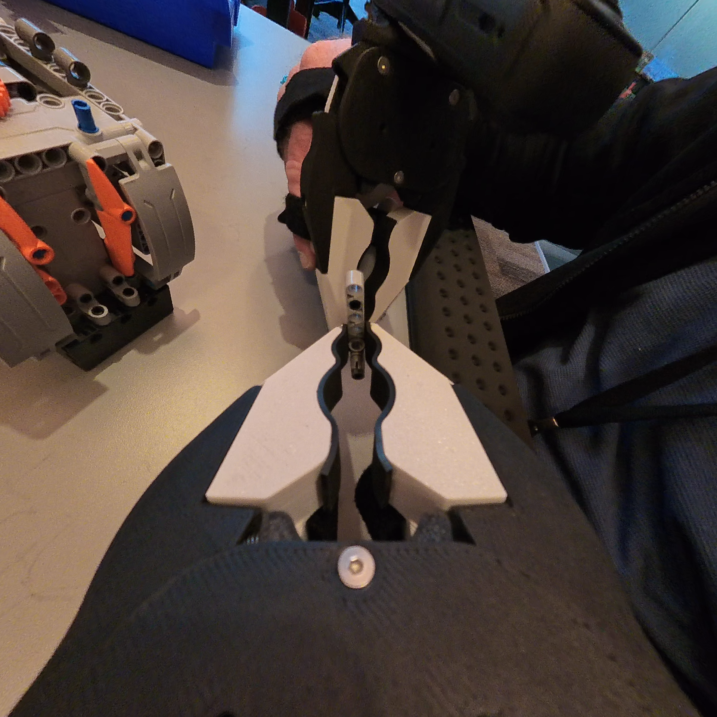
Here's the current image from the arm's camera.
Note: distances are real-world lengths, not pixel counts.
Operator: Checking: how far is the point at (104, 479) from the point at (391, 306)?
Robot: Estimated: 22.3cm.
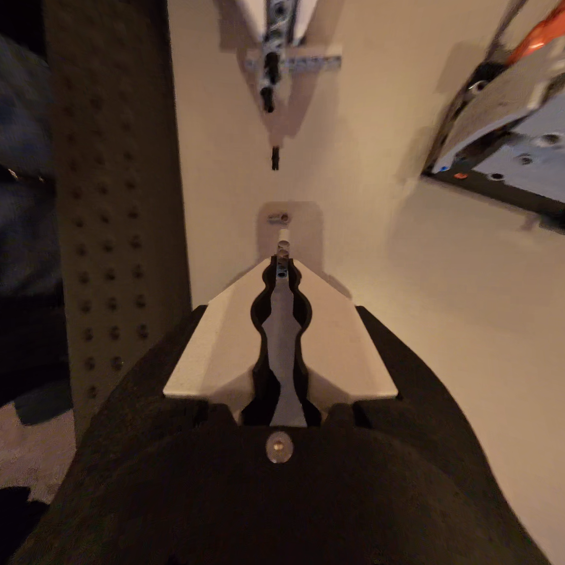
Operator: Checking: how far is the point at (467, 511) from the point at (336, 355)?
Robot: Estimated: 4.0cm.
